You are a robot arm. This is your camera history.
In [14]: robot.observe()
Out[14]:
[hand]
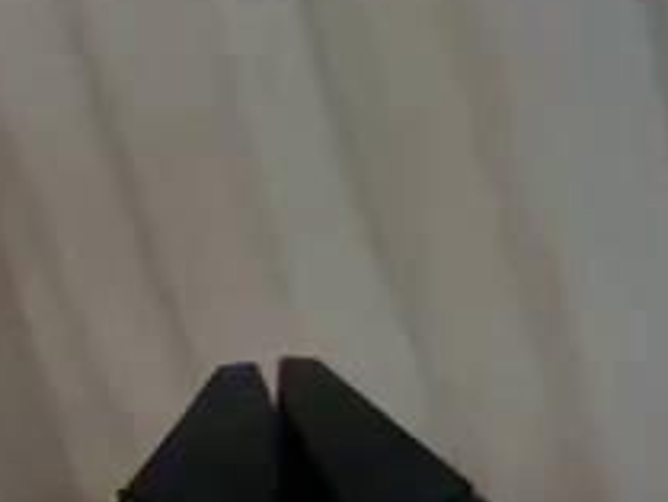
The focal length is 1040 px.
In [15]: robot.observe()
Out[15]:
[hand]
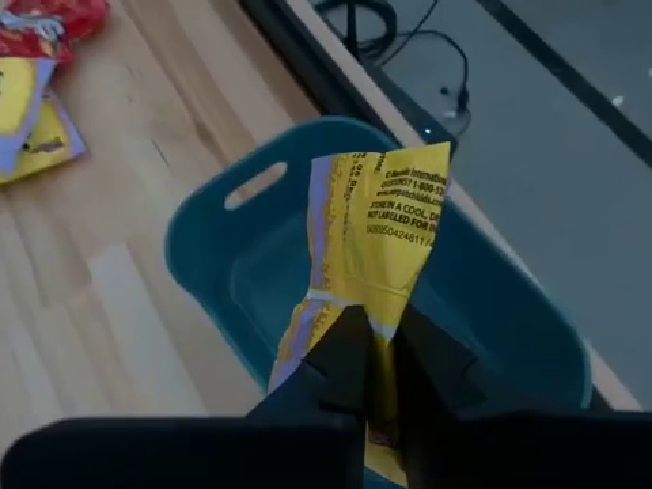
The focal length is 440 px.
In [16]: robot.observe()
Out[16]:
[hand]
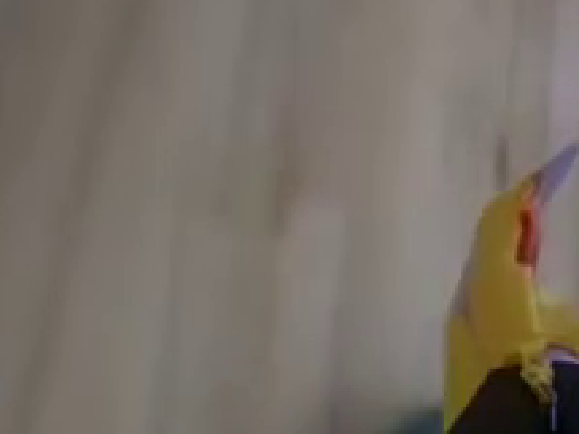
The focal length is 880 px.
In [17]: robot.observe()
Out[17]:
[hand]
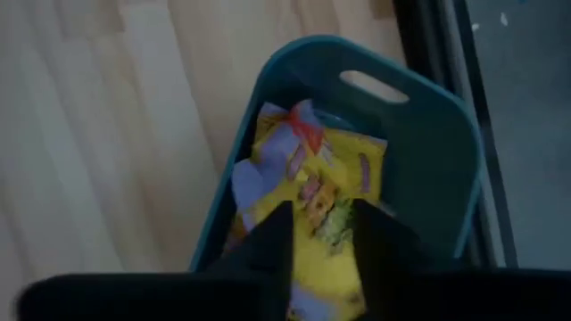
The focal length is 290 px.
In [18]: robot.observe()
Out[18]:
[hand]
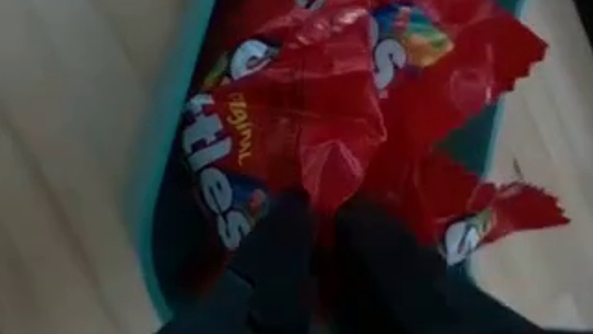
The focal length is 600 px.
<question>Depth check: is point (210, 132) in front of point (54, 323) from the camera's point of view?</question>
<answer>Yes.</answer>
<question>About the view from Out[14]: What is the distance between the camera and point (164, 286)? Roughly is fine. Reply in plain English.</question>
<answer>Relative to the camera, point (164, 286) sits at a depth of 181 millimetres.</answer>
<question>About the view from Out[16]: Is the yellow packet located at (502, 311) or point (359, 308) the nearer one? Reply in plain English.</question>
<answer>The yellow packet located at (502, 311) and point (359, 308) differ in depth, and the closer of them is the yellow packet located at (502, 311).</answer>
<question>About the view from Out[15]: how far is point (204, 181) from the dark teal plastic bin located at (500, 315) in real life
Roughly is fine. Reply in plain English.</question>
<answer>The Euclidean distance from the dark teal plastic bin located at (500, 315) to point (204, 181) measures 169 millimetres.</answer>
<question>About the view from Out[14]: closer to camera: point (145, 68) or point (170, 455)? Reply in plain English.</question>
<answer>Between point (170, 455) and point (145, 68), the nearer to the camera turns out to be point (170, 455).</answer>
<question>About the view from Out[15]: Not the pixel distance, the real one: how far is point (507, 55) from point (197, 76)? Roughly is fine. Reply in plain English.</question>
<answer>The segment joining point (507, 55) and point (197, 76) has a length of 1370 millimetres.</answer>
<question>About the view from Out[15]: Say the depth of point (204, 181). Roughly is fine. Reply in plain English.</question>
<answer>The distance from the camera to point (204, 181) is 249 millimetres.</answer>
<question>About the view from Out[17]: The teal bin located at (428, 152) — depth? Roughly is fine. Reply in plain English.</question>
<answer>The picture puts the teal bin located at (428, 152) at a depth of 146 millimetres.</answer>
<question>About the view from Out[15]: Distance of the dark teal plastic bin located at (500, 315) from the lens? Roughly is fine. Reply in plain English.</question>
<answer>The range from the camera to the dark teal plastic bin located at (500, 315) is 181 millimetres.</answer>
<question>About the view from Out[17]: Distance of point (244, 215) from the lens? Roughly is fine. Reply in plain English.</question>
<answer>Point (244, 215) is at a depth of 126 millimetres.</answer>
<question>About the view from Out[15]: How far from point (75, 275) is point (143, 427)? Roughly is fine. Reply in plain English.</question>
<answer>As the crow flies, point (143, 427) to point (75, 275) is 225 millimetres.</answer>
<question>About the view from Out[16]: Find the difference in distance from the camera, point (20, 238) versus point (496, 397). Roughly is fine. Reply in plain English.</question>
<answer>Taking point (496, 397) as the reference, point (20, 238) is farther away by 155 millimetres.</answer>
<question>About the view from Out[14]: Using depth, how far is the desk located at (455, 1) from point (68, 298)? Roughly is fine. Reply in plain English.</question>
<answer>The straight-line distance between the desk located at (455, 1) and point (68, 298) is 84 millimetres.</answer>
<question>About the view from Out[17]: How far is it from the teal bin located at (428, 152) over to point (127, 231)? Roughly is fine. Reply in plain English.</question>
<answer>The direct distance between the teal bin located at (428, 152) and point (127, 231) works out to 155 millimetres.</answer>
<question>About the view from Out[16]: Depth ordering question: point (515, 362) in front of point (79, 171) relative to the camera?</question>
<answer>Yes.</answer>
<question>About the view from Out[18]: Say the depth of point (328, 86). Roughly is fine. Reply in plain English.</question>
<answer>Along the camera's viewing axis, point (328, 86) is 116 millimetres out.</answer>
